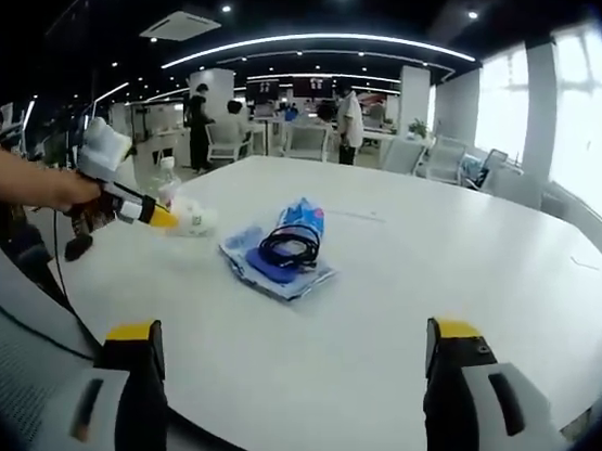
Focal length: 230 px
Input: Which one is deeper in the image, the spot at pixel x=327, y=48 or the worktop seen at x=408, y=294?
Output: the spot at pixel x=327, y=48
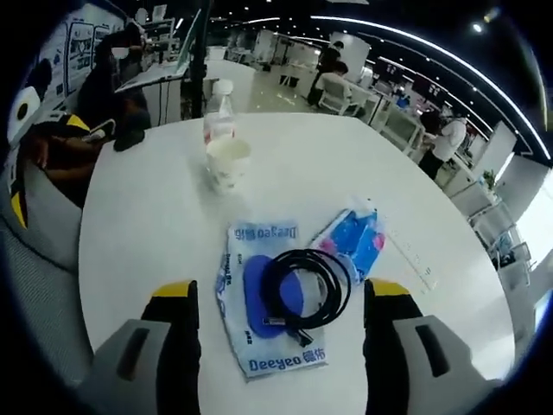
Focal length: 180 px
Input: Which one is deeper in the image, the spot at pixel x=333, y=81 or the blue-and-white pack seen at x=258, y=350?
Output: the spot at pixel x=333, y=81
